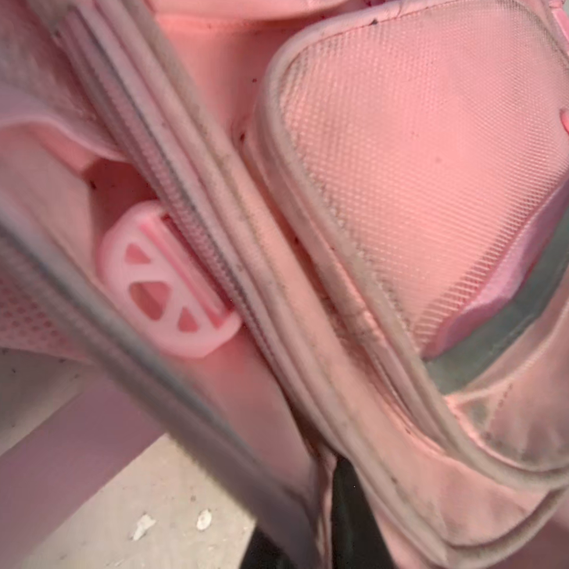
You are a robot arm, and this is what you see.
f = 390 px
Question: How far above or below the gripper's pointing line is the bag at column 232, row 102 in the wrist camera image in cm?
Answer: 7.5 up

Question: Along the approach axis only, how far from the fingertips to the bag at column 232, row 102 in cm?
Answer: 4.2

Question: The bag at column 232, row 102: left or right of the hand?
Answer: left

